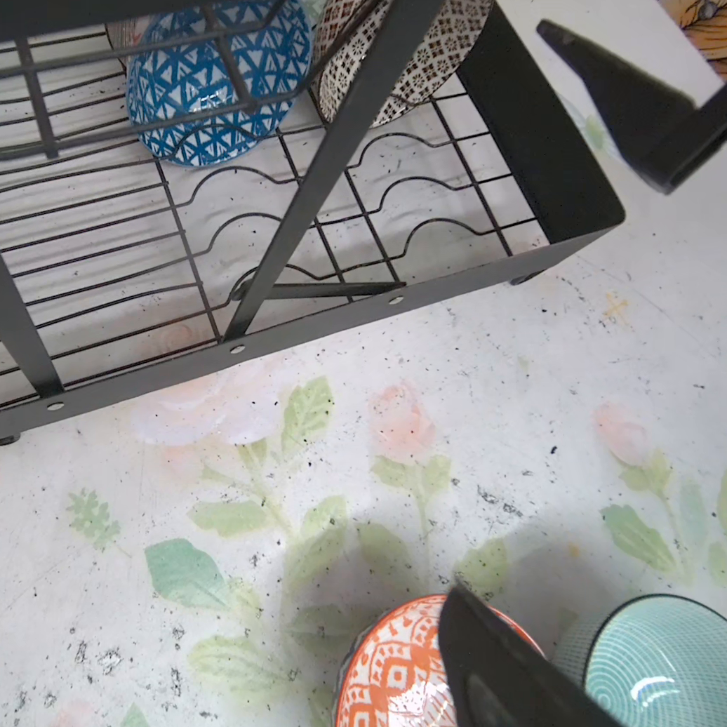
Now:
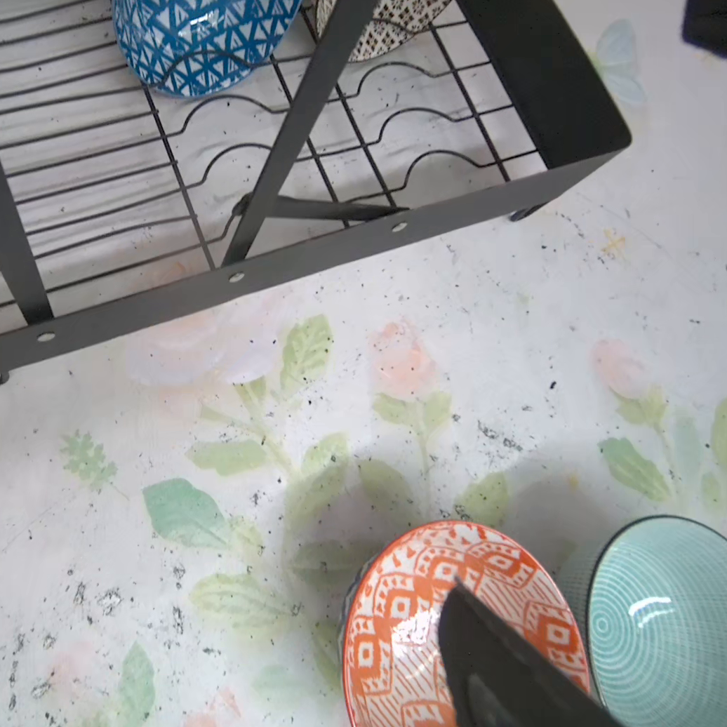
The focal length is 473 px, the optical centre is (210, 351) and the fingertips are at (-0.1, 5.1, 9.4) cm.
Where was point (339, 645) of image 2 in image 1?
[334, 714]
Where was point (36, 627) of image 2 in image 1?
[38, 685]
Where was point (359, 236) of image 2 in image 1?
[358, 309]
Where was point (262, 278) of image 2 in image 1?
[263, 348]
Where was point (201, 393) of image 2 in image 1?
[204, 453]
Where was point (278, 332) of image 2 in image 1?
[280, 394]
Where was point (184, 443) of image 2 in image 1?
[186, 503]
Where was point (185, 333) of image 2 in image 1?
[189, 395]
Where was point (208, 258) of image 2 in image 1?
[213, 324]
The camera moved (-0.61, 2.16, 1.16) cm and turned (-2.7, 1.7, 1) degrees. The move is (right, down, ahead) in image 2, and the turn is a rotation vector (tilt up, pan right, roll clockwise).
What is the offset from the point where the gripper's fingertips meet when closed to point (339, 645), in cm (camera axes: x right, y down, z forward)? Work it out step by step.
In image 1: (334, 714)
Lens distortion: small, but non-square pixels can throw off triangulation
Depth by eye ~ 20.7 cm
Right of the camera ~ 5.7 cm
Down from the camera ~ 12.1 cm
Offset = (right, down, depth) - fingertips = (5.7, 12.1, 20.7) - (-0.1, 5.1, 9.4) = (5.8, 7.0, 11.3) cm
Between the fingers? no
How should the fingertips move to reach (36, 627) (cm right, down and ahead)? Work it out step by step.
In image 1: (38, 685)
Lens distortion: small, but non-square pixels can throw off triangulation
Depth by eye ~ 23.8 cm
Right of the camera ~ -8.7 cm
Down from the camera ~ 13.0 cm
Offset = (right, down, depth) - fingertips = (-8.7, 13.0, 23.8) - (-0.1, 5.1, 9.4) = (-8.6, 7.9, 14.4) cm
Between the fingers? no
